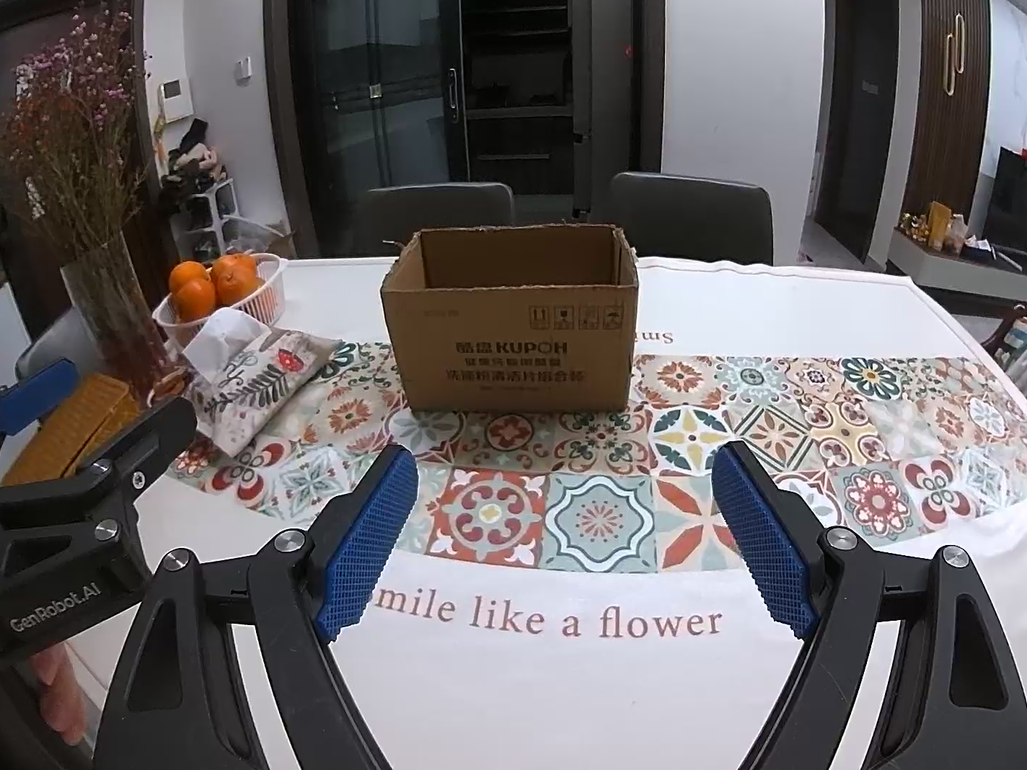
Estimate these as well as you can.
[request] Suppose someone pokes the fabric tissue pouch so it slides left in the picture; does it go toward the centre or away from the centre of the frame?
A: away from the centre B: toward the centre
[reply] A
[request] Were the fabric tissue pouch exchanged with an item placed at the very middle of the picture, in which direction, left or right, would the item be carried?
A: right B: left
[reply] B
